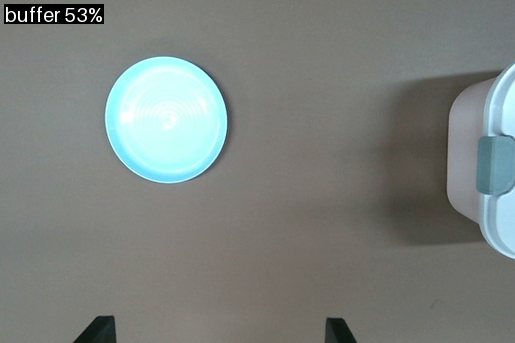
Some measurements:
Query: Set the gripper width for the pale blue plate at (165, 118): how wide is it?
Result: To fit around the pale blue plate at (165, 118), the fingers should spread 7.3 in.
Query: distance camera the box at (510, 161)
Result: The z-distance from the camera to the box at (510, 161) is 15.2 in.
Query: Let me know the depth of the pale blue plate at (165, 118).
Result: The pale blue plate at (165, 118) lies at roughly 21.3 in from the camera.
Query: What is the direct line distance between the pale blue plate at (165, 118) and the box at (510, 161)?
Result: Measured in 3D, the distance from the pale blue plate at (165, 118) to the box at (510, 161) is 17.5 in.
